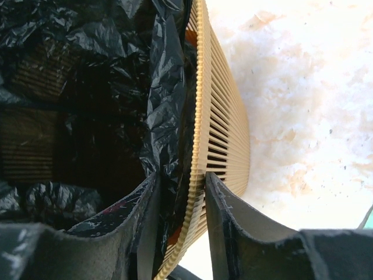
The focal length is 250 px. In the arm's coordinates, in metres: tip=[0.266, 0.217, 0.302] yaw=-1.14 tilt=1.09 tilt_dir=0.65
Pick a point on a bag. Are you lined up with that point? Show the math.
Bag: at (166, 134)
Where the gripper would land if it went straight down: (182, 176)
Error right in the picture ≈ -0.003 m
Error up in the picture ≈ 0.022 m
Picture right, in the arm's axes = (cos(yaw), sin(yaw)) = (cos(-1.14), sin(-1.14)) = (0.418, -0.909)
Picture up, in the arm's axes = (-sin(yaw), cos(yaw)) = (0.909, 0.418)
Move = error right × picture right + error up × picture up = -0.003 × (0.418, -0.909) + 0.022 × (0.909, 0.418) = (0.019, 0.012) m
Target = tip + move = (0.266, 0.217) + (0.019, 0.012) = (0.285, 0.229) m
Distance to move = √(0.019² + 0.012²) = 0.022 m
Lined up (within 0.02 m)? 0.022 ≥ 0.02, so no
